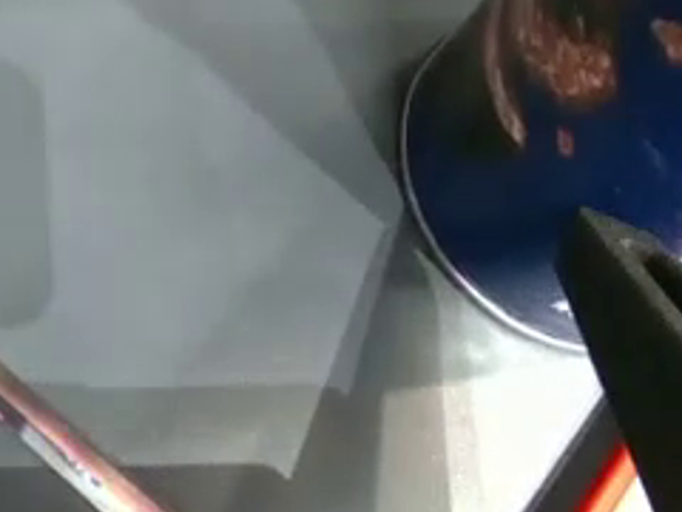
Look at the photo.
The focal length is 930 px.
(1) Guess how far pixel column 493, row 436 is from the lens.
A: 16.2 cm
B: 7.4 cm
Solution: A
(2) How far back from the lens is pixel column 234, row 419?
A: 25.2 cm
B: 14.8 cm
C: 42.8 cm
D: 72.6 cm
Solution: B
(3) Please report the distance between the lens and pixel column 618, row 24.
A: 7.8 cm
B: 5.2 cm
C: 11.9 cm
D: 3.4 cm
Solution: C
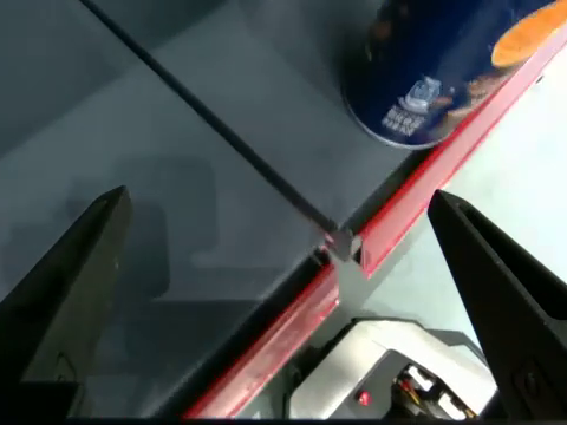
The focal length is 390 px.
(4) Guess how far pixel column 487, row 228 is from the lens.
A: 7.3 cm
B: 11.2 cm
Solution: B
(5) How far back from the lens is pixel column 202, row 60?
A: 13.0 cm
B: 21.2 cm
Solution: B
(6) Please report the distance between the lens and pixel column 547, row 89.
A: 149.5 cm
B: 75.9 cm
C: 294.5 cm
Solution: A
